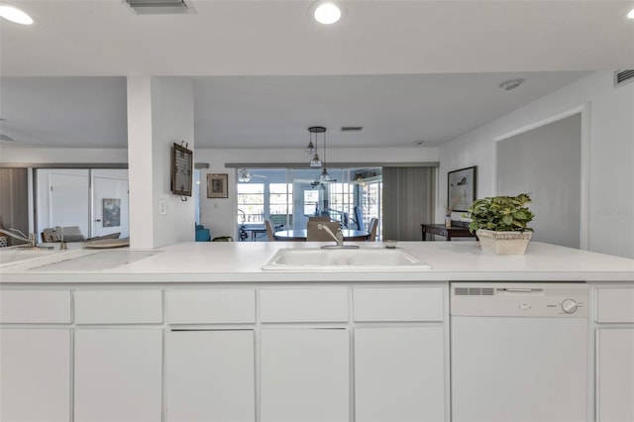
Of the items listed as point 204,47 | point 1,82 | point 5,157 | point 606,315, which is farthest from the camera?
point 5,157

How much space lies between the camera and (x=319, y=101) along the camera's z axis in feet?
10.1

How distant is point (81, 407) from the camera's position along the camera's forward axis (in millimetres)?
1214

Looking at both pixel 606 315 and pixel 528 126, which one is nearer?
pixel 606 315

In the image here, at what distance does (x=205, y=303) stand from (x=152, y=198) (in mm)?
996

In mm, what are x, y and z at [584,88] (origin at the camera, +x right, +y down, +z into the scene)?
(2240, -1022, 2434)

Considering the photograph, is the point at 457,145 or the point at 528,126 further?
the point at 457,145

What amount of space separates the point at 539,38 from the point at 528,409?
171cm

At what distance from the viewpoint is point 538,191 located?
2.99 m

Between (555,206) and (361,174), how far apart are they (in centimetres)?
399

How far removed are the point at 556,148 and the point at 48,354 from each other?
3.88 meters

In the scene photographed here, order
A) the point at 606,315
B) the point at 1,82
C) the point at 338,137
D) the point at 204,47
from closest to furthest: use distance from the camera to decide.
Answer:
the point at 606,315 → the point at 204,47 → the point at 1,82 → the point at 338,137

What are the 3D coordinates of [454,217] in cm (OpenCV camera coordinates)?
(239, 11, 507)

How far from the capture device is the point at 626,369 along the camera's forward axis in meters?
1.19

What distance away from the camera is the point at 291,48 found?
1542 mm

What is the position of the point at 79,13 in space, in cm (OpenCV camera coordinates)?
(-102, -85, 125)

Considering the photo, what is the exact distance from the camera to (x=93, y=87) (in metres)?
2.75

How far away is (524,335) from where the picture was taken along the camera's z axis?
1.19m

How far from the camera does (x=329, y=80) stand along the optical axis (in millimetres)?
2543

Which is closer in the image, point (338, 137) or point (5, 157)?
point (338, 137)

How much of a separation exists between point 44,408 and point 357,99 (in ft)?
10.2

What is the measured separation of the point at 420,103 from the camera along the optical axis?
3.17 meters

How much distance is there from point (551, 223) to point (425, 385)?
2521 mm
